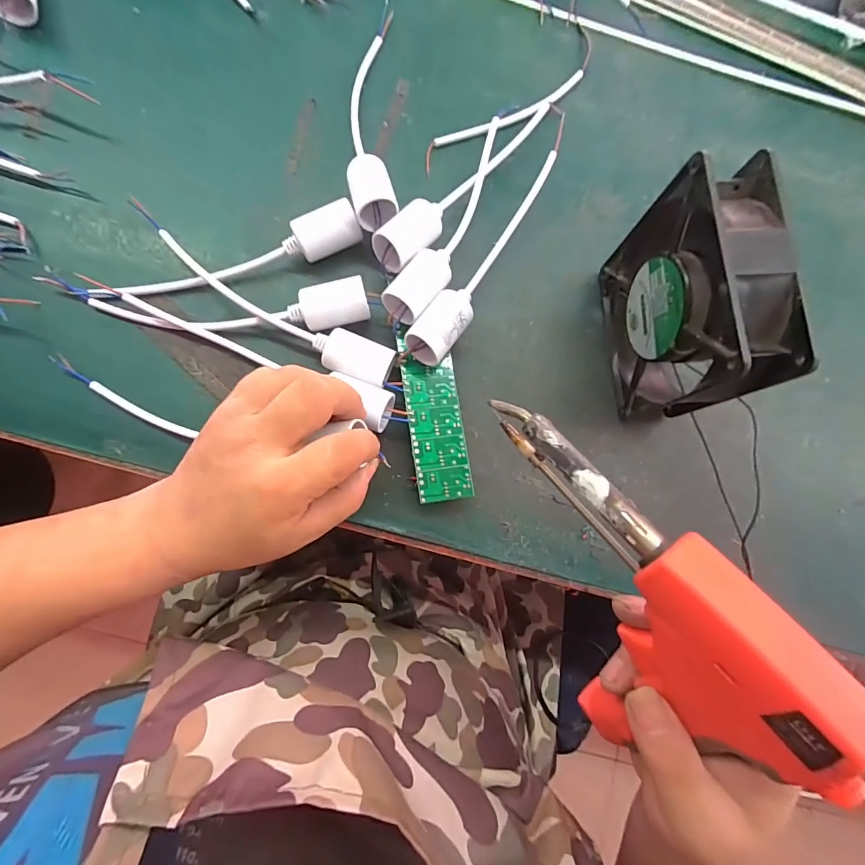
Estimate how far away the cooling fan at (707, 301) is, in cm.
26.3
